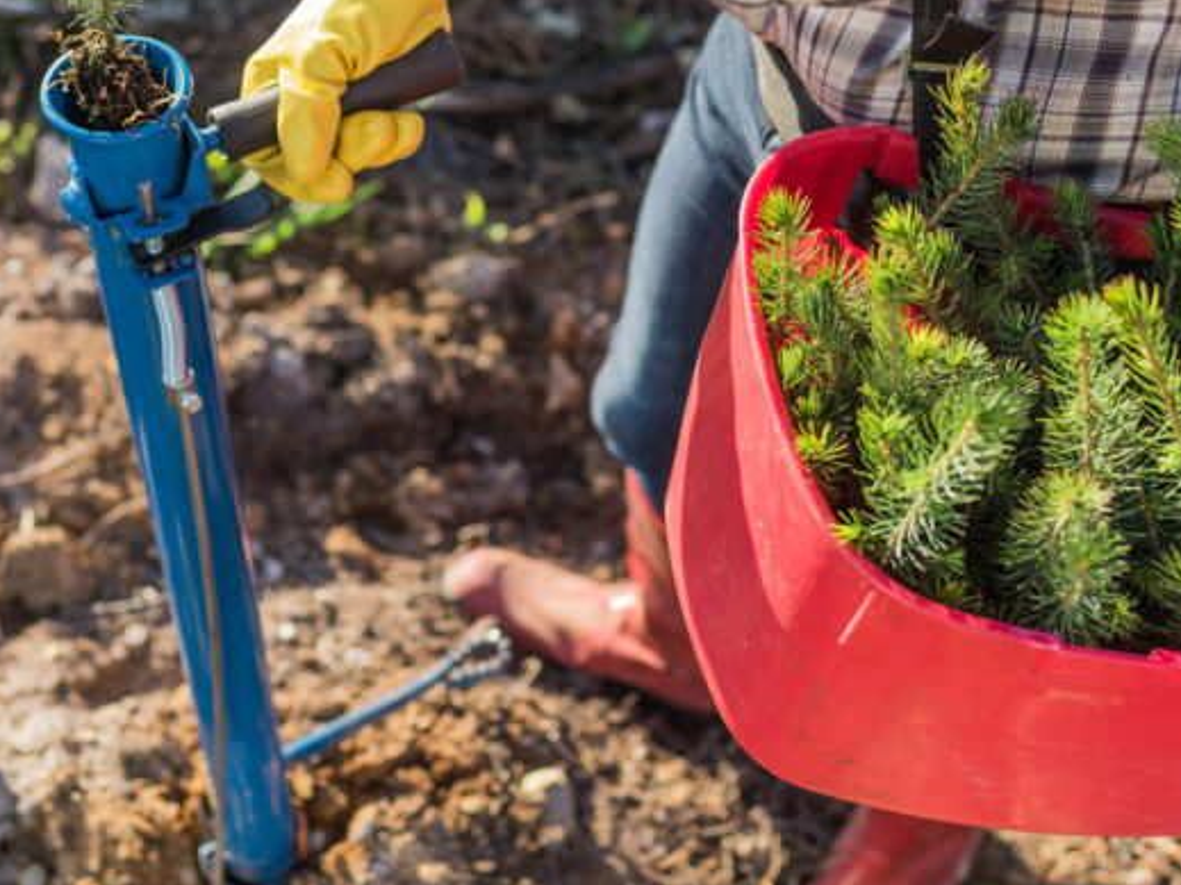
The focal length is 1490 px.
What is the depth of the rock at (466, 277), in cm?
247.1
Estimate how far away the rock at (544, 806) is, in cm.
191.9
